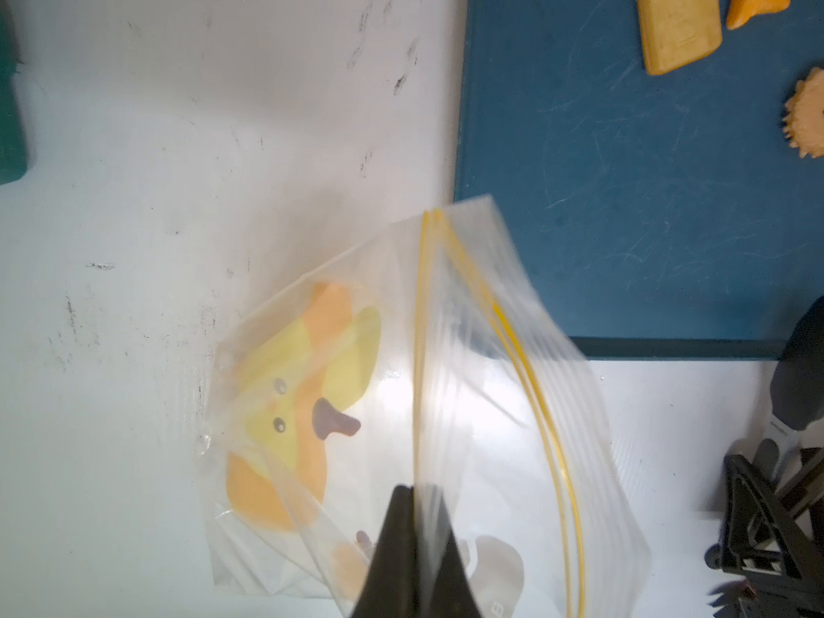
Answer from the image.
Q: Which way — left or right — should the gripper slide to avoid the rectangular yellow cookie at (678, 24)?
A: Left
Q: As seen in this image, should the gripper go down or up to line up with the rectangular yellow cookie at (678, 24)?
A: Up
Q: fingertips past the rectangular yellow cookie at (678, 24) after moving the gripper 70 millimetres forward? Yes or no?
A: No
